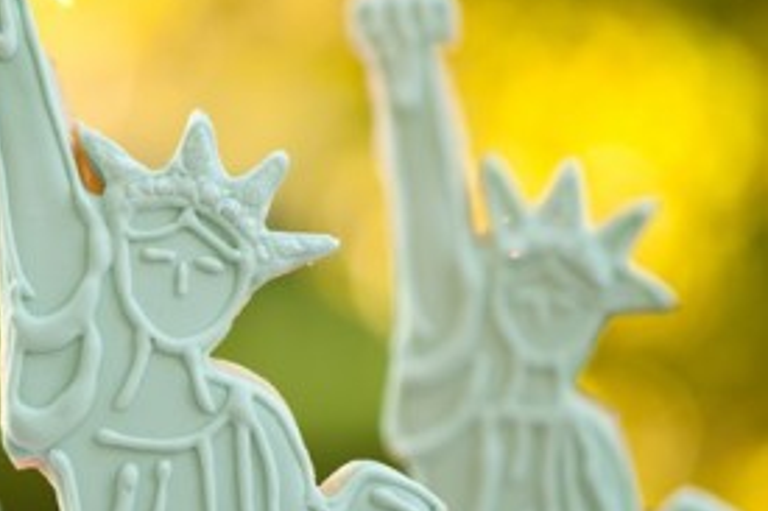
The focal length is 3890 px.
What distance separates the surface at (143, 342) from the spiked crown at (210, 194)?
0.7 inches.
Please determine whether the surface at (143, 342) is closer to the camera than the surface at (470, 275).
Yes.
Is the camera more than 10 inches away from the spiked crown at (210, 194)?
Yes.
